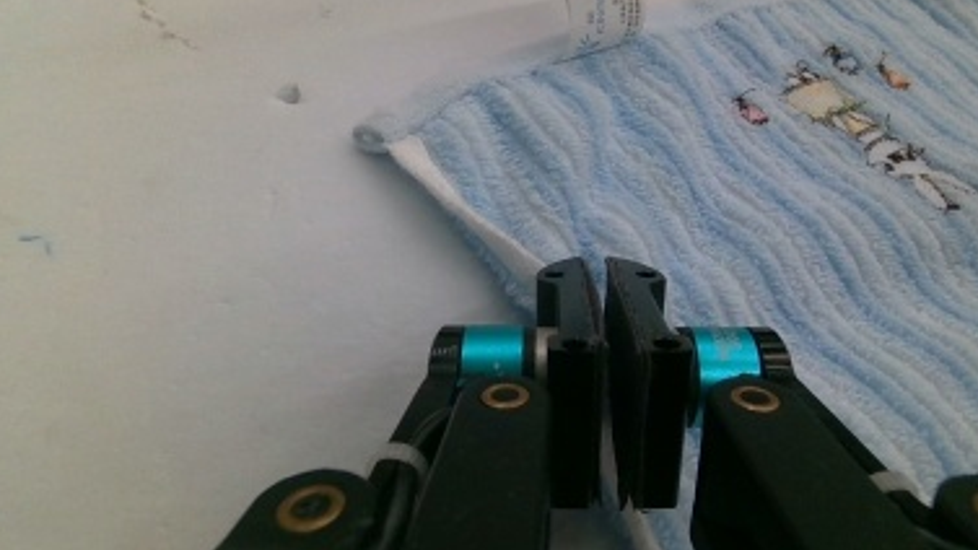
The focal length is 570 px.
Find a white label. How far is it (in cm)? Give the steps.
Position in the image: (600, 3)
Edge pixels: (568, 13), (642, 0)
Size in the image = √((642 − 568)² + (13 − 0)²) = 75 px
Physical size ≈ 2.1 cm
Distance from the camera = focal length × physical size / size in the image = 570 × 2.1 / 75 = 16.0 cm
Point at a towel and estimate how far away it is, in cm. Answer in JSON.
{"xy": [792, 232], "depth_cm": 14.2}
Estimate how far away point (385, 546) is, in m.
0.054
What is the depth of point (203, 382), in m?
0.098
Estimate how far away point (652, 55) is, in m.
0.170
